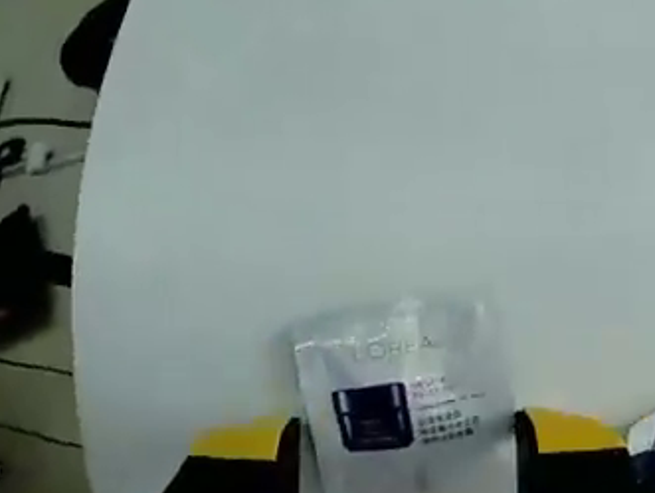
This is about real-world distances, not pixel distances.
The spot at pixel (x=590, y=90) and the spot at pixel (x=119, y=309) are 0.201 m apart.
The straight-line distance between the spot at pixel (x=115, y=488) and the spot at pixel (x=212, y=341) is 0.086 m.
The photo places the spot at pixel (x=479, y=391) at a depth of 0.119 m.
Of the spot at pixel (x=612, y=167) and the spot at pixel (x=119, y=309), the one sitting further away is the spot at pixel (x=119, y=309).
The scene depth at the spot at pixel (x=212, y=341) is 0.139 m.
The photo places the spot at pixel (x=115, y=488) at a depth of 0.138 m.
